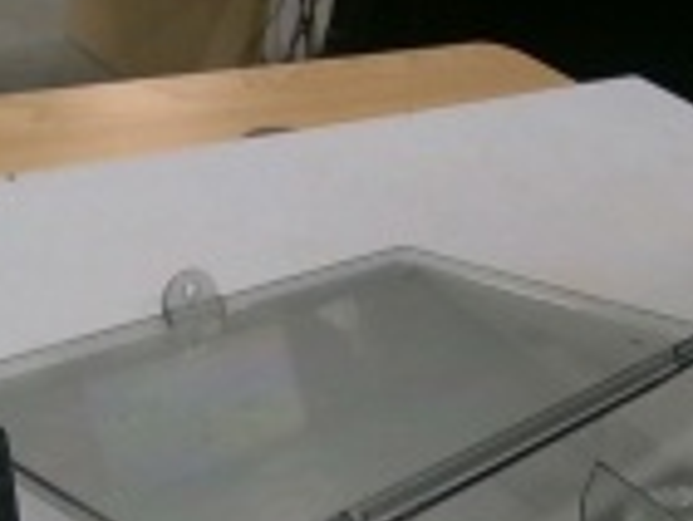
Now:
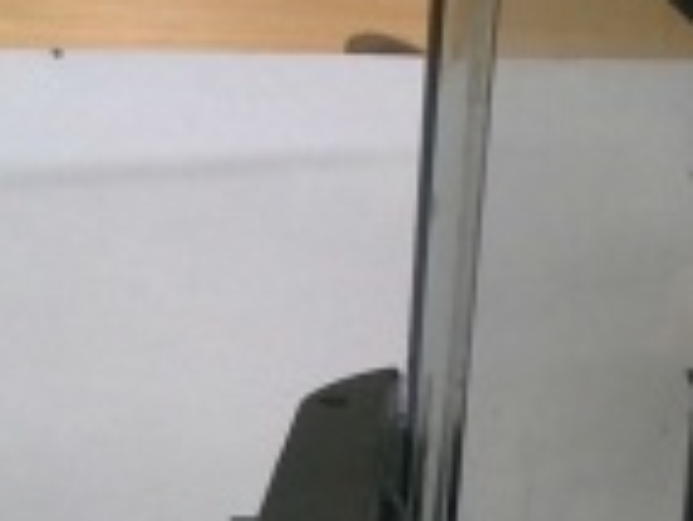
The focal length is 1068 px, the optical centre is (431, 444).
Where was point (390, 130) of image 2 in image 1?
[266, 184]
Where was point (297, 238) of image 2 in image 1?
[197, 260]
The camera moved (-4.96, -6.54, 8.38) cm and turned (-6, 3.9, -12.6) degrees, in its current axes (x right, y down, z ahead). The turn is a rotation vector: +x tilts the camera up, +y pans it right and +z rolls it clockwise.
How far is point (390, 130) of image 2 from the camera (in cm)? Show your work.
Match in image 1: (266, 184)
Lens distortion: small
Without the rotation = (266, 184) rotated by (6, -3.9, 12.6) degrees = (261, 19)
Disparity in x = 261 − 390 = -129 px
Pixels from centre = 261 − 431 = -170 px
Depth = (focal length × move right − pixels from centre × move ahead) ÷ disparity = (1068 × (-4.96) − (-170) × 8.38) ÷ (-129) = (-5297.28 − (-1424.6)) ÷ (-129) = -3872.68 ÷ (-129) = 30.0 cm
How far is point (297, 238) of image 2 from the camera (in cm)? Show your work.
Match in image 1: (197, 260)
Lens distortion: small
Without the rotation = (197, 260) rotated by (6, -3.9, 12.6) degrees = (173, 82)
Disparity in y = 82 − 238 = -156 px
Pixels from centre = 82 − 444 = -362 px
Depth = (focal length × move down − pixels from centre × move ahead) ÷ disparity = (1068 × (-6.54) − (-362) × 8.38) ÷ (-156) = (-6984.72 − (-3033.56)) ÷ (-156) = -3951.16 ÷ (-156) = 25.3 cm
